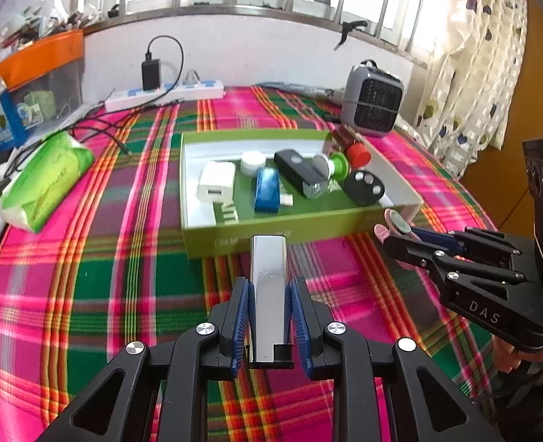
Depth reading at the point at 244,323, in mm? 92 mm
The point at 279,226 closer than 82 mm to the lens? nope
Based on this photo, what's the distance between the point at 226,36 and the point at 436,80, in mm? 588 mm
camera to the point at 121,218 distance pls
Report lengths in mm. 185 mm
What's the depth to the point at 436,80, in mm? 455 mm
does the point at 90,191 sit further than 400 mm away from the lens nope
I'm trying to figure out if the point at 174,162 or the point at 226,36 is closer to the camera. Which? the point at 174,162
